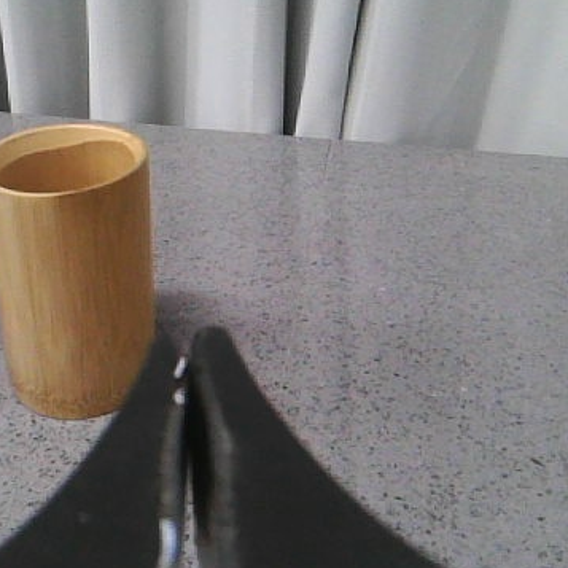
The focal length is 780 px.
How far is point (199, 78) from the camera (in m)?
0.726
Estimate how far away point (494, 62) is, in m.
0.680
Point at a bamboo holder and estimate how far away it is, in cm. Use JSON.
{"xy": [88, 326], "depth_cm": 36.8}
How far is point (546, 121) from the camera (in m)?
0.678
